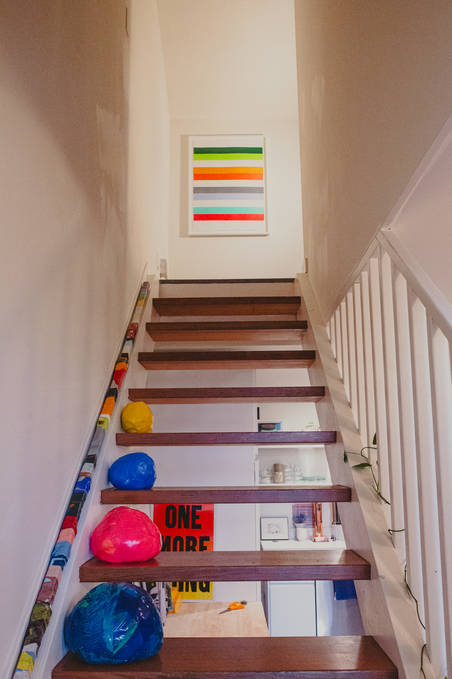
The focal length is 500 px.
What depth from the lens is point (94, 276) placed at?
5.98 feet

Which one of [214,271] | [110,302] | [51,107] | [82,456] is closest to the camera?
[51,107]

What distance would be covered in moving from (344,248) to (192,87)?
333cm

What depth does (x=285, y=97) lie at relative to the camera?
4.76 meters

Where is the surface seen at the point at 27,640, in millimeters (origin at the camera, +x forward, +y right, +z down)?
(1111, -444, 671)

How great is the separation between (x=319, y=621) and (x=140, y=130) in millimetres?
3980

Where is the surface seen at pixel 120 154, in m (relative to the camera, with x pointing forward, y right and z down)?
(2.34, -0.50, -0.87)

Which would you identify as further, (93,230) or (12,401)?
(93,230)

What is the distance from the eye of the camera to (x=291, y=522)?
4930mm

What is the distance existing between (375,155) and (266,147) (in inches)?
140

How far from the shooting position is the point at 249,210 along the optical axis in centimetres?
479

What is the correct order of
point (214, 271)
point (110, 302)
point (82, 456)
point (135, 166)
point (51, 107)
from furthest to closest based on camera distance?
point (214, 271)
point (135, 166)
point (110, 302)
point (82, 456)
point (51, 107)

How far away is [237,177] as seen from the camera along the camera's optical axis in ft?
15.9

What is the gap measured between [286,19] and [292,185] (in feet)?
4.49

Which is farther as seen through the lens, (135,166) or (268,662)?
(135,166)

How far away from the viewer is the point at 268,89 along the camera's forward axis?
4676 mm

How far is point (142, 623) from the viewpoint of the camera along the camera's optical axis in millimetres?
1181

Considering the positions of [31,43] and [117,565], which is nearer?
[31,43]

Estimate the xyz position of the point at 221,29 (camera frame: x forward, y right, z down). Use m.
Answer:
(4.09, -0.04, -2.55)

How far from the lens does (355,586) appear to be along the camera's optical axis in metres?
1.50

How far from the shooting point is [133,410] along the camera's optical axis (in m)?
2.04

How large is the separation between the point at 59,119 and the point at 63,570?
125 cm

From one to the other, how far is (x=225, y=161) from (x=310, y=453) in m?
3.06
